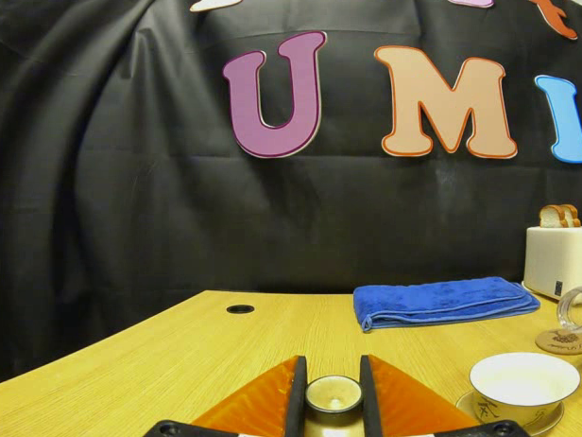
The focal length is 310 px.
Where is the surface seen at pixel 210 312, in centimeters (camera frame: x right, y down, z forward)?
(-15.0, 18.9, 50.9)

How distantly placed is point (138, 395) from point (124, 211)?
0.51m

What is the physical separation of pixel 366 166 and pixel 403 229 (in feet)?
0.56

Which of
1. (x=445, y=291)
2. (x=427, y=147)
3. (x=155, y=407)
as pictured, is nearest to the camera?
(x=155, y=407)

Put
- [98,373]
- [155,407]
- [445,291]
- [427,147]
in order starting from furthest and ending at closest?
[427,147], [445,291], [98,373], [155,407]

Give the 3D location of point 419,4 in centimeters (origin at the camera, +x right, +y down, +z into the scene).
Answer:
(32.2, -67.9, 57.6)

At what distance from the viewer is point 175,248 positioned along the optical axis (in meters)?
0.67

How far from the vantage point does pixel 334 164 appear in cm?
62.6

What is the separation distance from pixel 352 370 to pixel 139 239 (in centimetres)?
56.3

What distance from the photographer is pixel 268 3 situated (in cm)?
65.9

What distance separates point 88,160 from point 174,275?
369 millimetres

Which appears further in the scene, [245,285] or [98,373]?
[245,285]

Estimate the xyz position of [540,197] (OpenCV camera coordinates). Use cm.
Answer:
(57.8, -6.3, 52.9)

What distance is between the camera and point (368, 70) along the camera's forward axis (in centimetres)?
60.6

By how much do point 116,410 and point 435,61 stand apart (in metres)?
0.88

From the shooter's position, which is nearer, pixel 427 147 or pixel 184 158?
pixel 427 147

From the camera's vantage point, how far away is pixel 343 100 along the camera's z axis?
61.8 cm

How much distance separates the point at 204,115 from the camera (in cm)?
67.1

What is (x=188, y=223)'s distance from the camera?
2.216ft

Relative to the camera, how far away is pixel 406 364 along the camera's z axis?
28.2 centimetres

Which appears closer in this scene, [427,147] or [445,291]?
[445,291]

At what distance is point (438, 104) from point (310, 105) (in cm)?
28.7

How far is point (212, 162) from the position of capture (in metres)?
0.67
